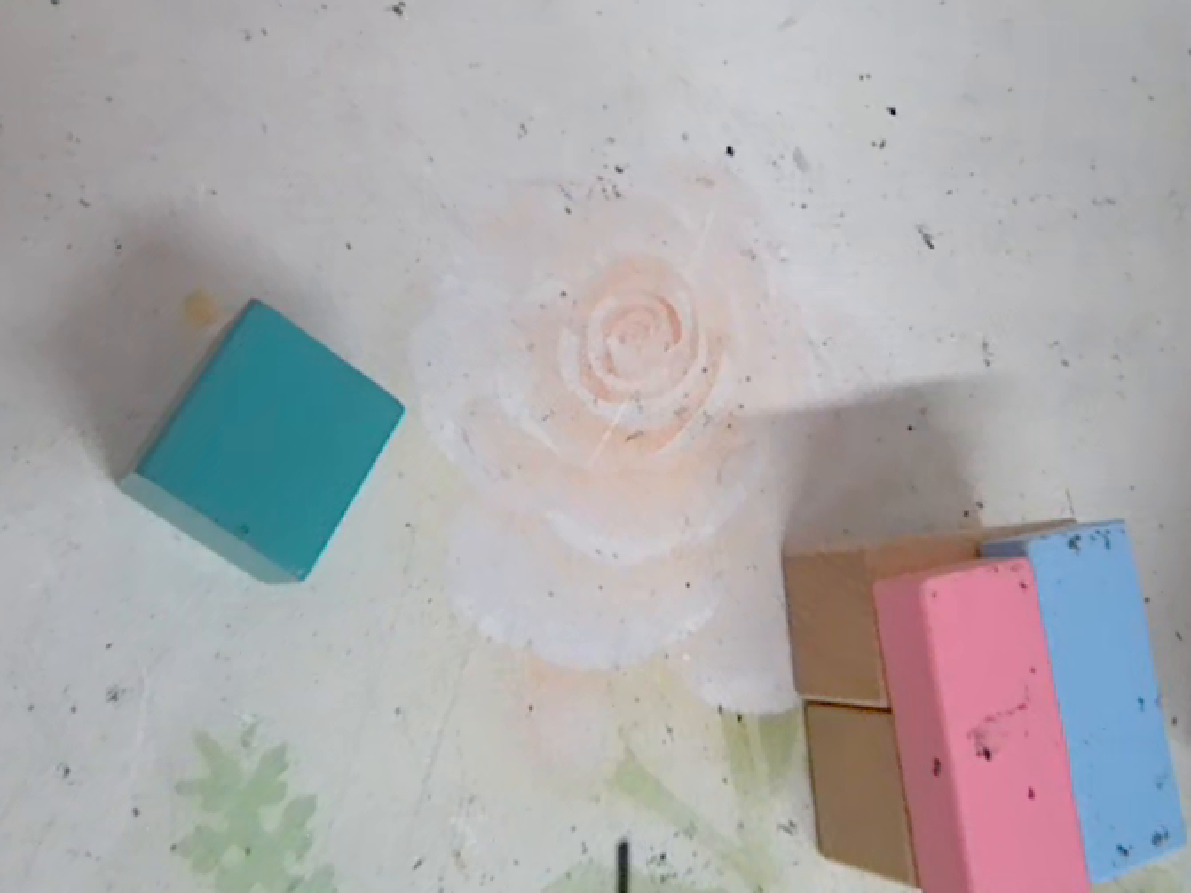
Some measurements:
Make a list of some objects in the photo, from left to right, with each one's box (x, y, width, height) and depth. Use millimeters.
blue wooden block: [121, 302, 280, 280]; 182 mm
brown wooden block: [783, 520, 286, 190]; 244 mm
brown wooden block: [806, 701, 113, 185]; 237 mm
blue wooden block: [983, 522, 203, 362]; 238 mm

